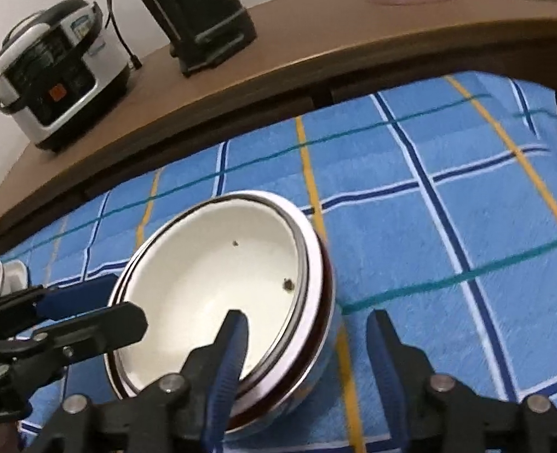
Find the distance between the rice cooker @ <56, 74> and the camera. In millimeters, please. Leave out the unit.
360
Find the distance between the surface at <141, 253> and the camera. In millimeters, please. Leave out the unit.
179
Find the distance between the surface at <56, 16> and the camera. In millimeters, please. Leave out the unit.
327
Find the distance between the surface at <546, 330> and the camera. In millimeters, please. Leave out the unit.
129
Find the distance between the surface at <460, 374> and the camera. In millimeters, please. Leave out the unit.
137
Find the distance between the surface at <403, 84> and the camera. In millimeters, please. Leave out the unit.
324
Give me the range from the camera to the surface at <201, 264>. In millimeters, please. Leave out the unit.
192
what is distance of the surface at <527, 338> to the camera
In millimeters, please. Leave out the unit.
132
